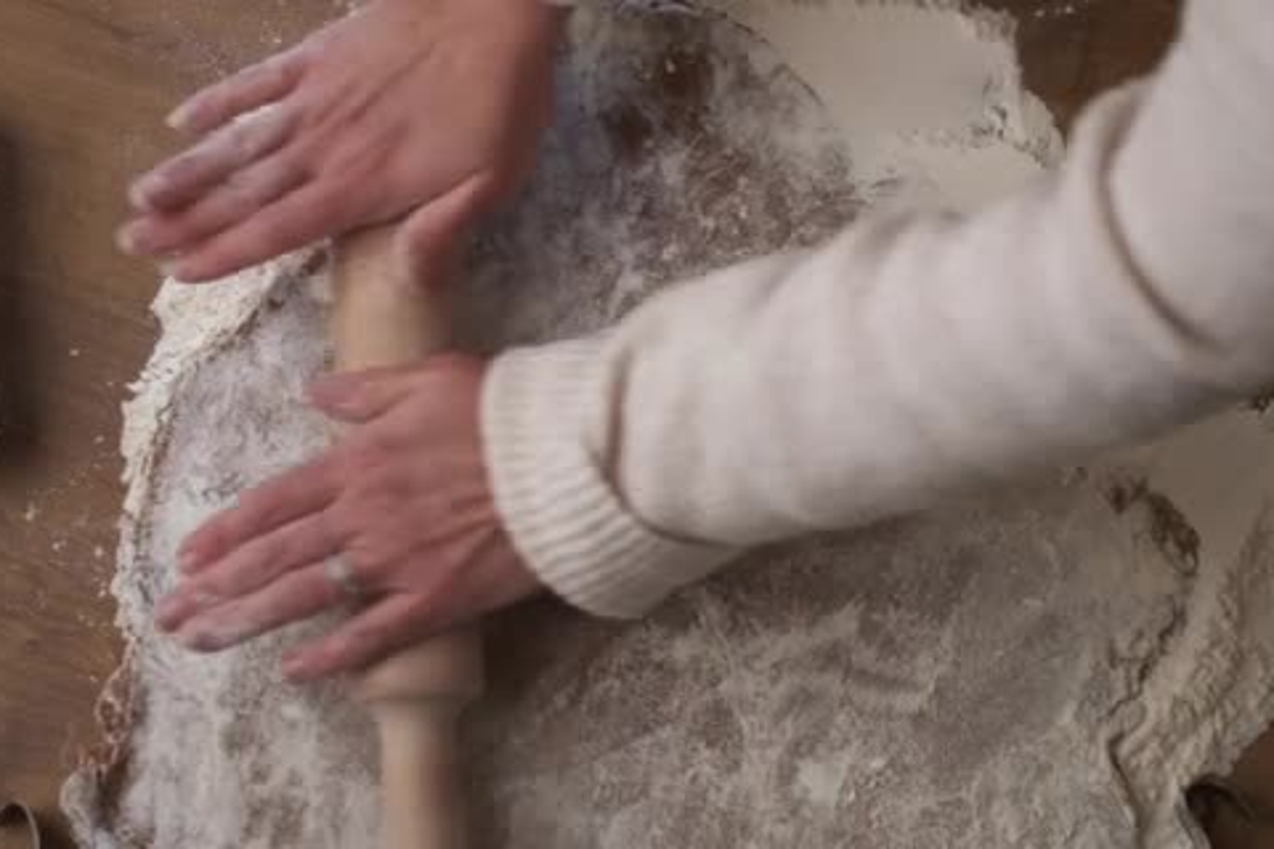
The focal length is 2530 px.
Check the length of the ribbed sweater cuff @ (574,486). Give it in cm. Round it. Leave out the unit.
9
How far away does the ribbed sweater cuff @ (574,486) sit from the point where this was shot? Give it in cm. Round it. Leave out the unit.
79
